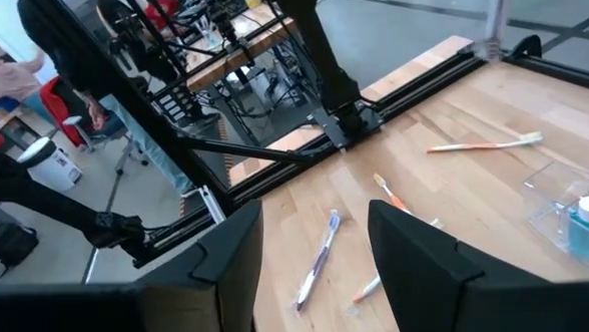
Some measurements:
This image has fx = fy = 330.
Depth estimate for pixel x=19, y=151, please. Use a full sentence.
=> The distance from the camera to pixel x=19, y=151 is 411.3 centimeters.
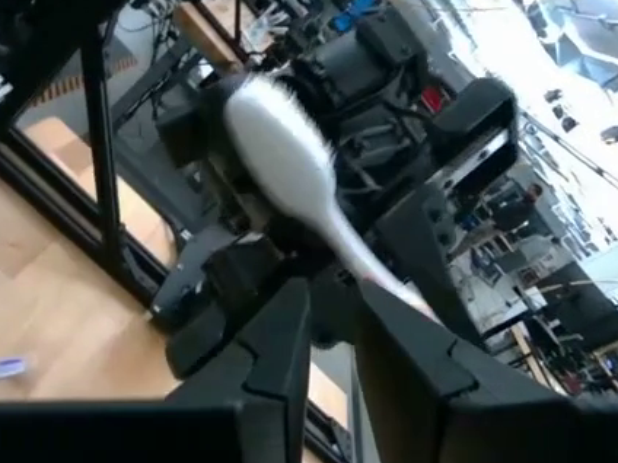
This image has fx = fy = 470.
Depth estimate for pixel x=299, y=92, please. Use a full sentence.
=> The distance from the camera to pixel x=299, y=92 is 27.0 centimeters.
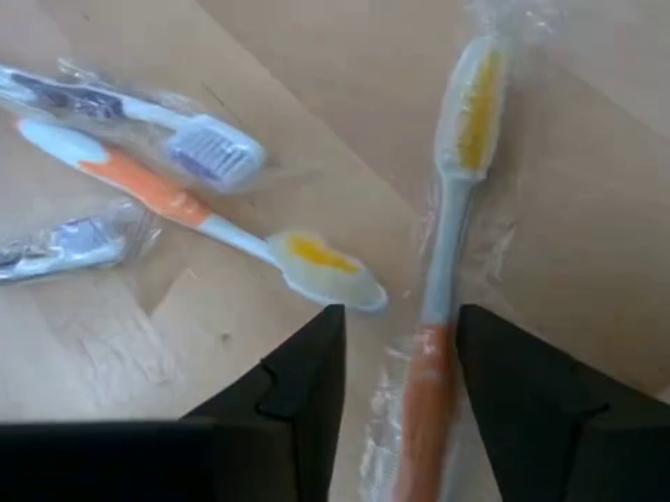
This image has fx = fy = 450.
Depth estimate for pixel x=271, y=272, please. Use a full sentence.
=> The distance from the camera to pixel x=271, y=272 is 13.5 centimeters.
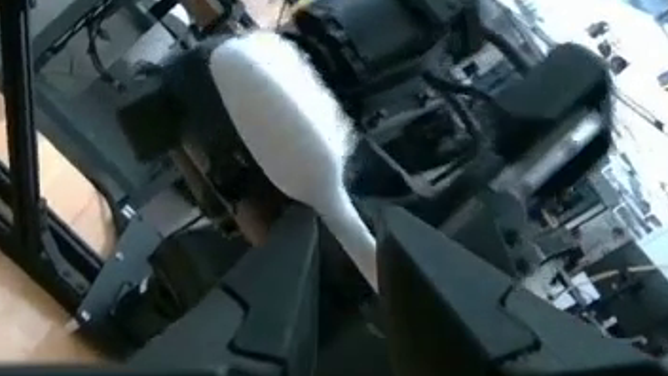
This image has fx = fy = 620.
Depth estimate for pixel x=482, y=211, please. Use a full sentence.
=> The distance from the camera to pixel x=482, y=211 is 19.8 centimeters.
